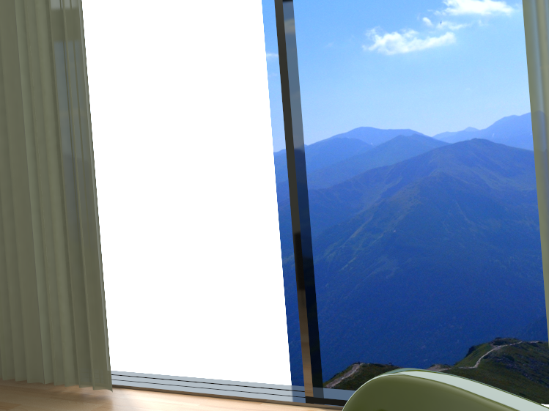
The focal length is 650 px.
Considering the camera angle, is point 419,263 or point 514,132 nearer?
point 514,132

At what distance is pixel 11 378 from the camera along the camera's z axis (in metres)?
3.81

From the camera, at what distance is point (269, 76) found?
908 centimetres

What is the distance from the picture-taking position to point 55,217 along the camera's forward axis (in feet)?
11.6

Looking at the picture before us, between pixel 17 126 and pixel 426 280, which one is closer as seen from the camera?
pixel 17 126

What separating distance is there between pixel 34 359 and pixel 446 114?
6530 mm

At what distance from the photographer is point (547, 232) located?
2.33 meters

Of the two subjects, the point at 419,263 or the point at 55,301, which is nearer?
the point at 55,301

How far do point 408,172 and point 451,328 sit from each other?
86.7 inches

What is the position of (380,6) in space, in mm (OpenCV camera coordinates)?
(1476, -2757, 8912)

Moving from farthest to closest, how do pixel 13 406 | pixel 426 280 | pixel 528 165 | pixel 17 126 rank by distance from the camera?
pixel 426 280 → pixel 528 165 → pixel 17 126 → pixel 13 406

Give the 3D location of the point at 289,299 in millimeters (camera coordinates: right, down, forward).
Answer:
(220, 1315, 9153)

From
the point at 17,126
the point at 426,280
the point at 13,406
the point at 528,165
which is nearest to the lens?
the point at 13,406

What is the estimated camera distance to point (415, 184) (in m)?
8.88

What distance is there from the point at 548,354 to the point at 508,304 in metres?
0.78

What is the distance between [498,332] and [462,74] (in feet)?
11.4

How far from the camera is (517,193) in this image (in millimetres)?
8341

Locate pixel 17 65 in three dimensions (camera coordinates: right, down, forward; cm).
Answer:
(-141, -77, 361)

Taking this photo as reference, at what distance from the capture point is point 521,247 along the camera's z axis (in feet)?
27.4

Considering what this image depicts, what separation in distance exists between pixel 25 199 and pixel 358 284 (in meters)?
6.17

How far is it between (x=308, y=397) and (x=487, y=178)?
6.22 metres

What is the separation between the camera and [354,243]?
913cm

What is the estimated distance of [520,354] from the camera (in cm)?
845
